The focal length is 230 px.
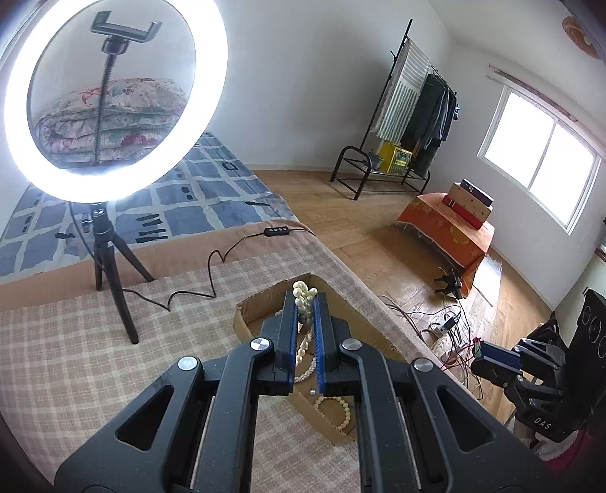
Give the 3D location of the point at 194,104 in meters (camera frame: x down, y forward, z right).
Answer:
(-0.133, 0.186, -0.108)

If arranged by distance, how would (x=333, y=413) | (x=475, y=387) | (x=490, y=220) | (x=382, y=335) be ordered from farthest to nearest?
(x=490, y=220), (x=475, y=387), (x=382, y=335), (x=333, y=413)

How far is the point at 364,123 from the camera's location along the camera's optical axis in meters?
2.123

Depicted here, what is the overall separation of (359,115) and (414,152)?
71.2 centimetres

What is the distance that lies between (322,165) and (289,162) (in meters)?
0.400

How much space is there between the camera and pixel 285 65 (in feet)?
4.259

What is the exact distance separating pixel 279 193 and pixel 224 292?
1.228 m

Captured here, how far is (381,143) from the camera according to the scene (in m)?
1.996

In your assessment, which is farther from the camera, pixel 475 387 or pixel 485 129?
pixel 485 129

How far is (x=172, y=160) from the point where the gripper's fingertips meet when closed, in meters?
0.204

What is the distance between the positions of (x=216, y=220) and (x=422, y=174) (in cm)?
237.8

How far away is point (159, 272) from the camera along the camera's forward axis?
0.382 metres

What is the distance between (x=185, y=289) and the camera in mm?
375

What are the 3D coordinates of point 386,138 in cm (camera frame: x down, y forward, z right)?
(-87.6, 182.4, 71.8)

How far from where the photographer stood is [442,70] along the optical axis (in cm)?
217.8

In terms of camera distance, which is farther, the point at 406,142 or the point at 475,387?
the point at 406,142

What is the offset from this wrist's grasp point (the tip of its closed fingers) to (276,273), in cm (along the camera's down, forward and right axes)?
(3.6, 35.2, -5.8)

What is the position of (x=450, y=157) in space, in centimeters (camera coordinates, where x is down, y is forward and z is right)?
(-111.7, 259.2, 199.9)

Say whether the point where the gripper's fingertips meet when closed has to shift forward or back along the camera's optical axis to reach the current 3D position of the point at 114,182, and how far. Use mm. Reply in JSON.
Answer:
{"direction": "forward", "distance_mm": 52}

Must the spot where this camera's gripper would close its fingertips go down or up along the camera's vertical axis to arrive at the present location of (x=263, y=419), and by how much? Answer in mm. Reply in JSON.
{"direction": "down", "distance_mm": 209}

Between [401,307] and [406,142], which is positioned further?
[406,142]

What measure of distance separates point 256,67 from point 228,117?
0.394 meters

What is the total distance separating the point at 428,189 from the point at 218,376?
11.304 ft

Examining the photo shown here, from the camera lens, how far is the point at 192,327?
0.324 metres

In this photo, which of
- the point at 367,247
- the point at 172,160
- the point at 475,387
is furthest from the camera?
the point at 367,247

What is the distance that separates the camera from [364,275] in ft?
3.659

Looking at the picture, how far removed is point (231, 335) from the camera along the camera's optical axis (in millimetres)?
338
